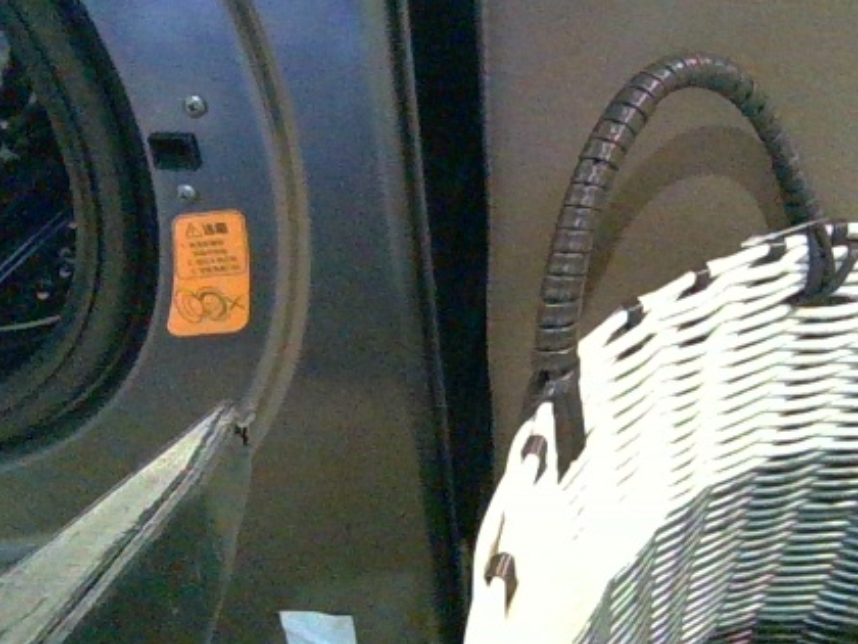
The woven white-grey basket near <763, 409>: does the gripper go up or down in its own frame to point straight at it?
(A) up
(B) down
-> B
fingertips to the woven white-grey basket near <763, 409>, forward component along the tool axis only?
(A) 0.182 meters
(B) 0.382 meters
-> A
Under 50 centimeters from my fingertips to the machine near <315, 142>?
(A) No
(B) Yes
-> B
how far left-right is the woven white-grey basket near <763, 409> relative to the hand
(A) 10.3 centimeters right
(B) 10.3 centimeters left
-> A
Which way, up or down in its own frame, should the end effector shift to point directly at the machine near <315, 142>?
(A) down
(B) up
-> A
